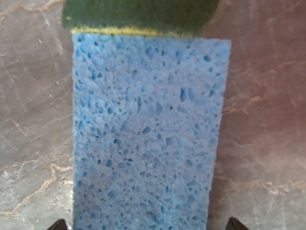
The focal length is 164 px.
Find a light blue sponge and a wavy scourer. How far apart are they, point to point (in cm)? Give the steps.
Light blue sponge: pixel (146, 135), depth ≈ 8.4 cm
Wavy scourer: pixel (141, 10), depth ≈ 6.9 cm
Offset across the image ≈ 5.0 cm
Depth offset = 8.4 − 6.9 = 1.5 cm
Distance = √(offset across the image² + depth offset²) = √(5.0² + 1.5²) = 5.2 cm
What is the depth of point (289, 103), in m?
0.093
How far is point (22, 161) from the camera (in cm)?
10.8
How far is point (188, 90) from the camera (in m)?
0.080
